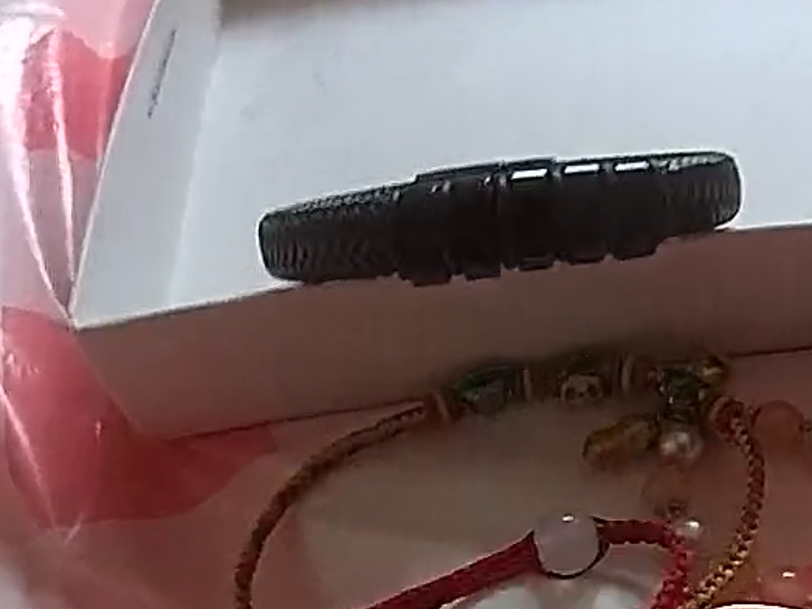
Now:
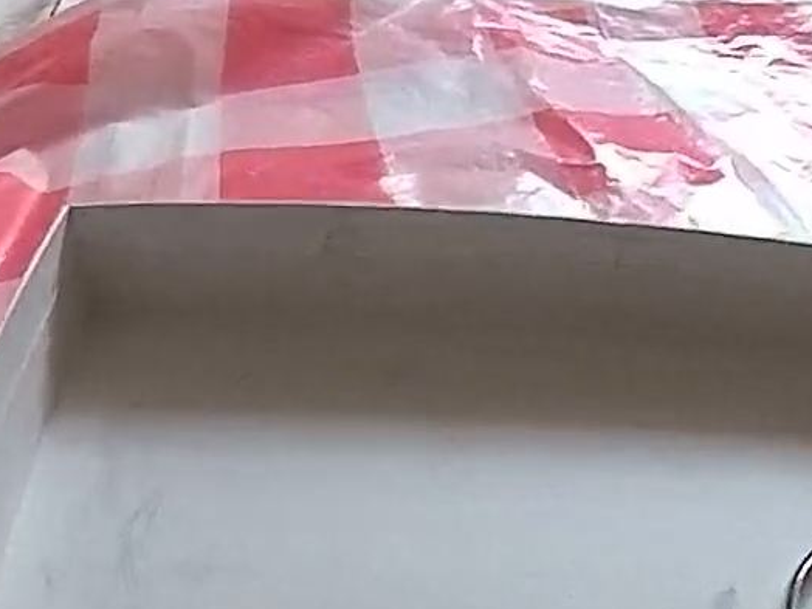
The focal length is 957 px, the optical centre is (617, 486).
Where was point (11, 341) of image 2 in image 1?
out of view
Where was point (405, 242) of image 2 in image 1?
out of view
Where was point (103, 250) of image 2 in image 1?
out of view
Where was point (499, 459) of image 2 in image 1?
out of view
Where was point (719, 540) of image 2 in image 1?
out of view
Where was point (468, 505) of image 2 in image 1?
[614, 7]
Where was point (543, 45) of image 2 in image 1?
out of view
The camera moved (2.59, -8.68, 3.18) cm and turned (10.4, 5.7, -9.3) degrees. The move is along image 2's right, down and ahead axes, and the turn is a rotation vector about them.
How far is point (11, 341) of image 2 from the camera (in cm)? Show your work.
In image 1: out of view, so can't triangulate
Estimated depth ≈ 18.3 cm
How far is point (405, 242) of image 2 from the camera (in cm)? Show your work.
In image 1: out of view, so can't triangulate
Estimated depth ≈ 22.9 cm
